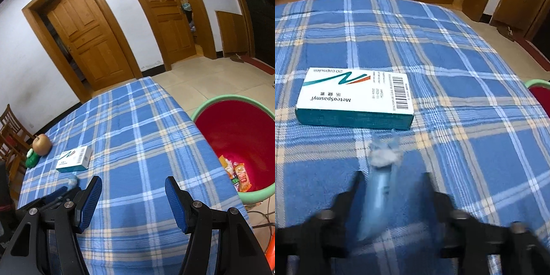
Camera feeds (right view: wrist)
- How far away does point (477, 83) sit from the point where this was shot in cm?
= 22.6
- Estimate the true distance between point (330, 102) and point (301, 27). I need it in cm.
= 17.2
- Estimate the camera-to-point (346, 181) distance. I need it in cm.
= 12.3
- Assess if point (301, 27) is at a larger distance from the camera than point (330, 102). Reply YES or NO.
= YES
